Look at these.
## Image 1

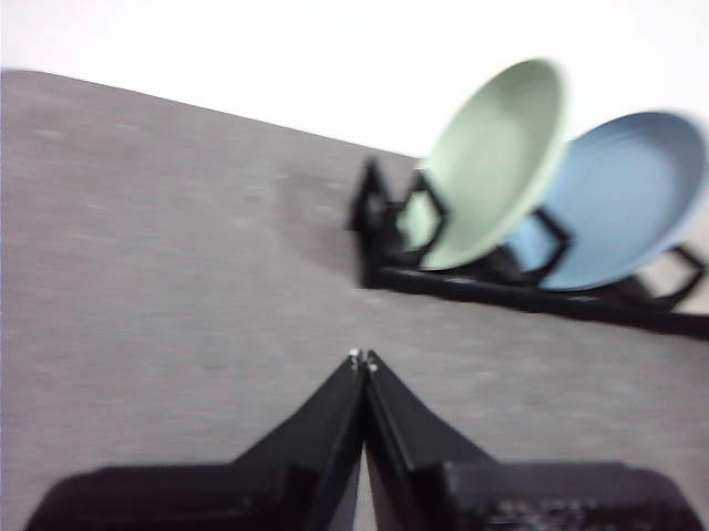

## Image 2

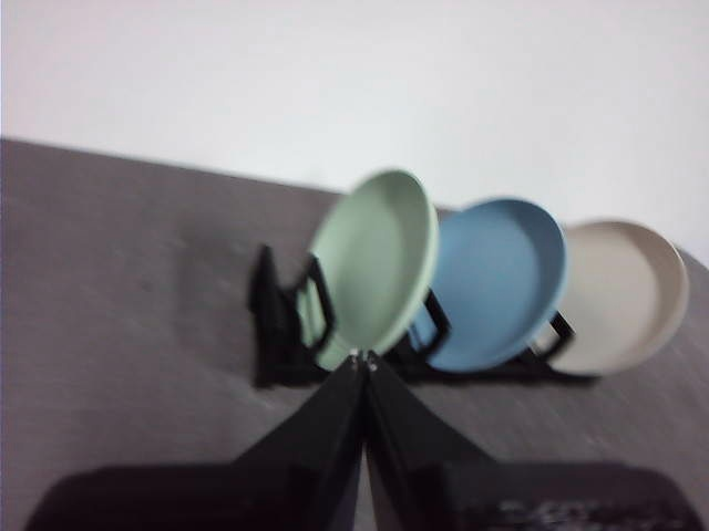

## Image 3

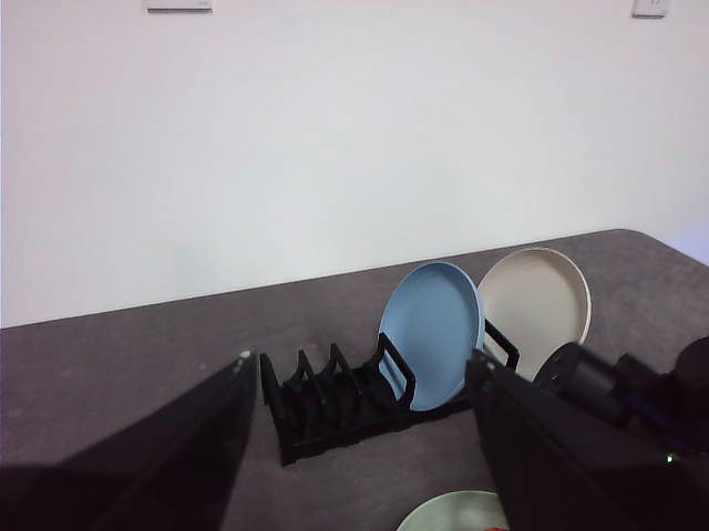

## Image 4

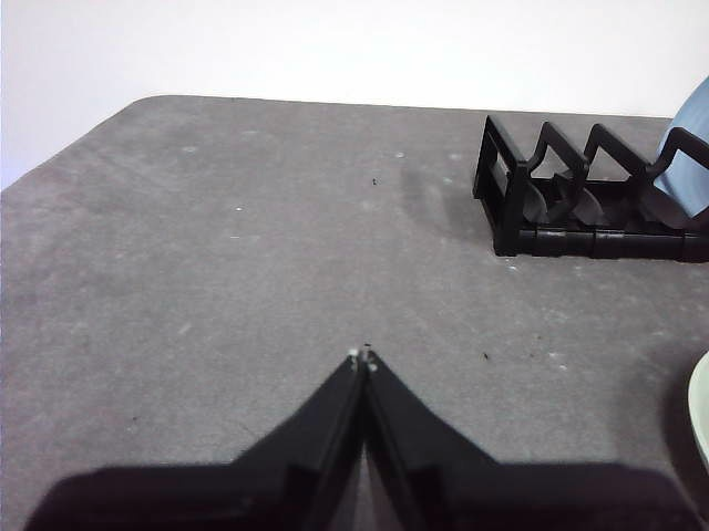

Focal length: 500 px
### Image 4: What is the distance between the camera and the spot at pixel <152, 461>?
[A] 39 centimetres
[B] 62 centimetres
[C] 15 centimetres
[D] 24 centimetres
[D]

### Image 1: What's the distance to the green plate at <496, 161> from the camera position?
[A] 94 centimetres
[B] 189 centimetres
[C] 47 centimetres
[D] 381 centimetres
[C]

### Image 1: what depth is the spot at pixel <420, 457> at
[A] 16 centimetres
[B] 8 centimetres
[B]

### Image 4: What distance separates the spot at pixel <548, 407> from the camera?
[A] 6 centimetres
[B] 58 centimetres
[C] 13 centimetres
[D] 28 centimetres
[D]

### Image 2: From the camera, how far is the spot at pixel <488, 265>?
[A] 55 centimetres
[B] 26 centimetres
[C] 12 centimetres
[A]

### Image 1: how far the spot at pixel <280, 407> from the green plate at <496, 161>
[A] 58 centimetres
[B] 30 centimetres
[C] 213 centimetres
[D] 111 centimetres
[B]

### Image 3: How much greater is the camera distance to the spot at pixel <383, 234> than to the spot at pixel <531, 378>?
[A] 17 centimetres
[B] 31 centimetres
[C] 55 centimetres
[B]

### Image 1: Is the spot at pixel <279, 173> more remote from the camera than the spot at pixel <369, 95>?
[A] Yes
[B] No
[B]

